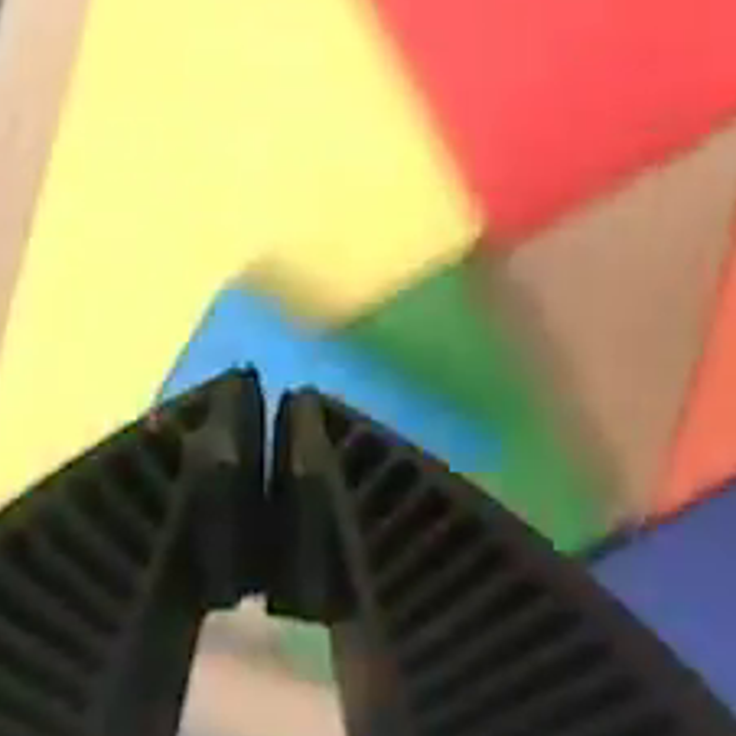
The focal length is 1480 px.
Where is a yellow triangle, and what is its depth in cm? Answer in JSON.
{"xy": [249, 128], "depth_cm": 17.5}
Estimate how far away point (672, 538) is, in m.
0.175
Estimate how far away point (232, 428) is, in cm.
11.7
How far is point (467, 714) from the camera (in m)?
0.090
